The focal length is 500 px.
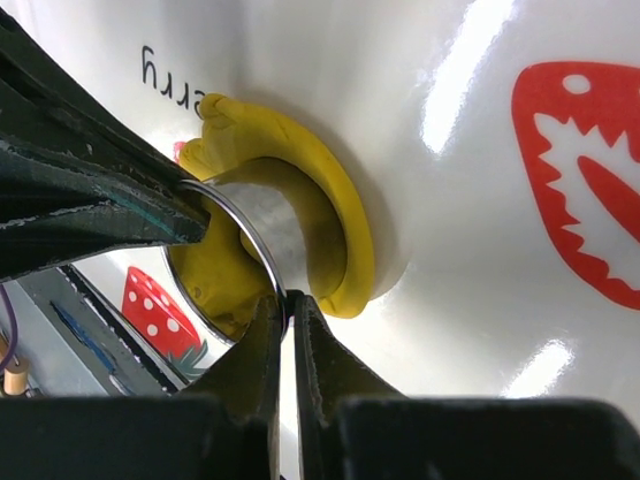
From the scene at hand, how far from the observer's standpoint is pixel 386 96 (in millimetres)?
127

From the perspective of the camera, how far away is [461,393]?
0.511 ft

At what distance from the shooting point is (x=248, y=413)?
0.220ft

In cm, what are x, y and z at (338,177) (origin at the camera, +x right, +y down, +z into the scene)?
(0.5, -1.8, 14.5)

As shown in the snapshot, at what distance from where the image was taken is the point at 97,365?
43.4 centimetres

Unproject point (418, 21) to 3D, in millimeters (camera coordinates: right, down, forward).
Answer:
(22, -49, 114)

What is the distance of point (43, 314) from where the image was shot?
0.495 m

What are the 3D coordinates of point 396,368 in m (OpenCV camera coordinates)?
(0.026, 0.044, 0.171)

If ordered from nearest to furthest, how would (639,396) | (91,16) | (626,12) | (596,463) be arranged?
(596,463), (626,12), (639,396), (91,16)

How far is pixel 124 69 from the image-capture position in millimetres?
200

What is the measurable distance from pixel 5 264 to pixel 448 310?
5.07 inches

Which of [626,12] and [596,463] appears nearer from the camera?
[596,463]

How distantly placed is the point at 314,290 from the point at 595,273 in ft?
0.246

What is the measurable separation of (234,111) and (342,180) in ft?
0.139

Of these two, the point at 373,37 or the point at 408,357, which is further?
the point at 408,357

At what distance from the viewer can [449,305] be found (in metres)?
0.144

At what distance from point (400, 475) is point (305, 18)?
0.126m

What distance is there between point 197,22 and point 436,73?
86mm

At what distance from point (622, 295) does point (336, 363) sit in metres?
0.066

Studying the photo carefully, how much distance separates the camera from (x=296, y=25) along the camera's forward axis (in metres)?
0.136

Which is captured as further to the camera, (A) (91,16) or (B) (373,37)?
(A) (91,16)

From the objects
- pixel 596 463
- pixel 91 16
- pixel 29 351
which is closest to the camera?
pixel 596 463

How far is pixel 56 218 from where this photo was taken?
5.47 inches
